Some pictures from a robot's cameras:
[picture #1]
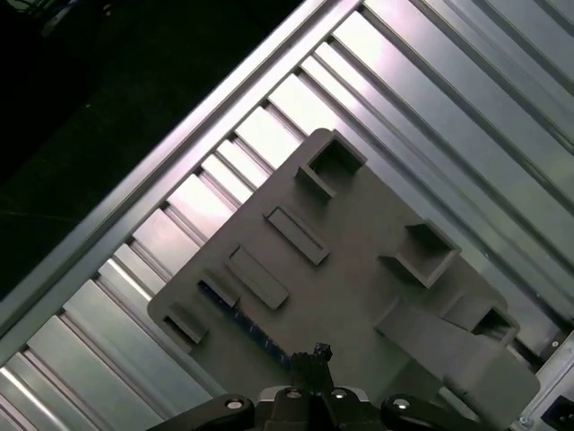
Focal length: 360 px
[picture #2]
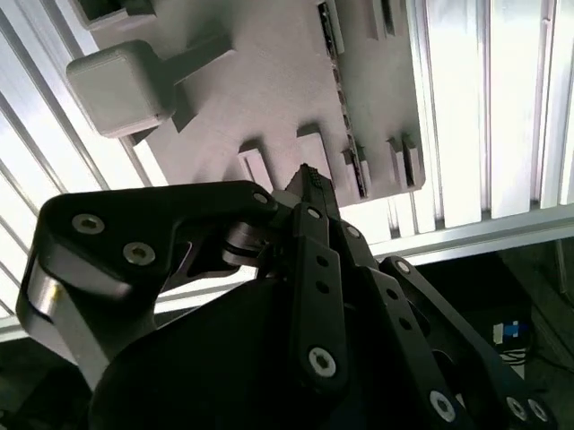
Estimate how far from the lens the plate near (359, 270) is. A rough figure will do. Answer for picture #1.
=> About 287 mm.
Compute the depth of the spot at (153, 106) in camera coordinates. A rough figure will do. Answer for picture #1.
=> About 1090 mm.
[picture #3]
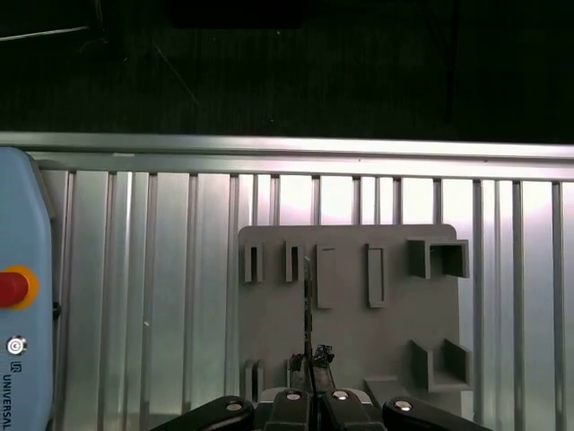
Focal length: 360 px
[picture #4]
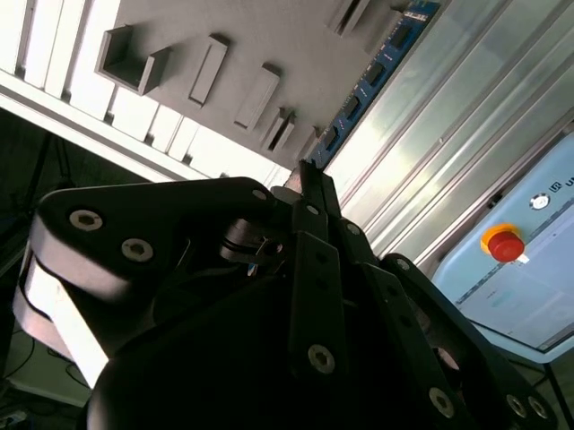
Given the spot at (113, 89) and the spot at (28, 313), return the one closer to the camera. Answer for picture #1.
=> The spot at (28, 313).
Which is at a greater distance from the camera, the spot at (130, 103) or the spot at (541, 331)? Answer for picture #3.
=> The spot at (130, 103).
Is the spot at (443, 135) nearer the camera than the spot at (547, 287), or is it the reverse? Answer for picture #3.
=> The spot at (547, 287).
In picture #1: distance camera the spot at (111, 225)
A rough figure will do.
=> About 290 mm.
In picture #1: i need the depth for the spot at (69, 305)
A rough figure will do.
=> About 282 mm.
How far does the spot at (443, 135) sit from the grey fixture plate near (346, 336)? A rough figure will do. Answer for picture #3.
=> About 1018 mm.
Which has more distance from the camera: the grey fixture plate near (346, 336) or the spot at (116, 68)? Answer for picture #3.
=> The spot at (116, 68).
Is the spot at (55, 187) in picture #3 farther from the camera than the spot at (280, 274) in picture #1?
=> Yes.
